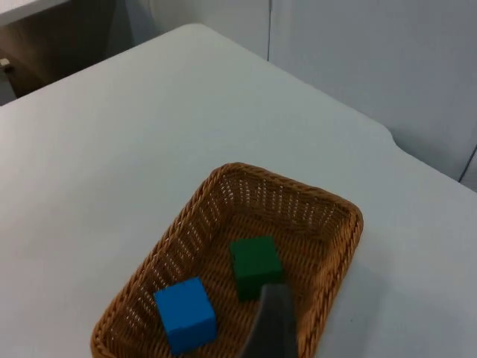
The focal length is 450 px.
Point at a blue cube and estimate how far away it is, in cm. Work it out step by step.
Location: (185, 314)
Opposite edges: (162, 324), (213, 307)
Span in the image = sqrt((213 - 162)^2 + (324 - 307)^2) = 54 px
Actual span: about 5.1 cm
Depth = focal length * actual span / span in the image = 450 * 5.1 / 54 = 42.5 cm
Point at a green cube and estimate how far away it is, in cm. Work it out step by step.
Location: (255, 265)
Opposite edges: (233, 272), (281, 262)
Span in the image = sqrt((281 - 233)^2 + (272 - 262)^2) = 49 px
Actual span: about 5.2 cm
Depth = focal length * actual span / span in the image = 450 * 5.2 / 49 = 47.8 cm
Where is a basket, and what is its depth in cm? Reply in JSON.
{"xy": [335, 247], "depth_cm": 53.6}
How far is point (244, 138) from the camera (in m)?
0.72
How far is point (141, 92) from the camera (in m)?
0.81
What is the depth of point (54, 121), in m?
0.76
